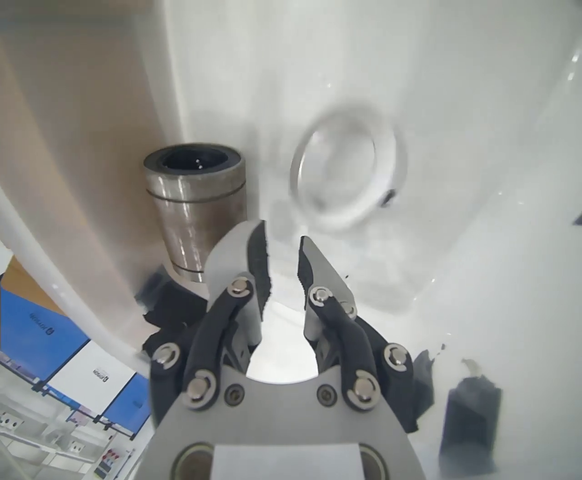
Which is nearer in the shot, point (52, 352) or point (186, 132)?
point (186, 132)

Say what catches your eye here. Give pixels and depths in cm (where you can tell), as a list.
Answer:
- steel sleeve [195, 209]: 9.9 cm
- white ring [390, 159]

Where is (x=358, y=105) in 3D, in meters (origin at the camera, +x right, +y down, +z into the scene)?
(0.034, -0.061, 0.095)

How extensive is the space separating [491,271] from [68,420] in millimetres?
5955

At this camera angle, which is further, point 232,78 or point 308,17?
point 232,78

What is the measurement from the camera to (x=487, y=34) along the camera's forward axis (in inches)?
2.62

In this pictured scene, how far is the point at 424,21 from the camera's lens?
71mm

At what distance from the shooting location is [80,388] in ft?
9.496

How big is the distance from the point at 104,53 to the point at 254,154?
7.6cm

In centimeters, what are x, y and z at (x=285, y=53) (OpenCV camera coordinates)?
(0.1, -8.4, 9.3)

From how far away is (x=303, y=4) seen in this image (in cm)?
8.1

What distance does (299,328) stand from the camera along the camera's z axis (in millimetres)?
219

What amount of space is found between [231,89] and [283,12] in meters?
0.040

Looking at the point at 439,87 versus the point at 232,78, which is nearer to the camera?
the point at 439,87

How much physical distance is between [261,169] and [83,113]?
83 millimetres

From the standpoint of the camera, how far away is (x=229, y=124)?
12.1cm

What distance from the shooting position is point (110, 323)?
0.109 metres

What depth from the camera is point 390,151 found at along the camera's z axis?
0.101 m
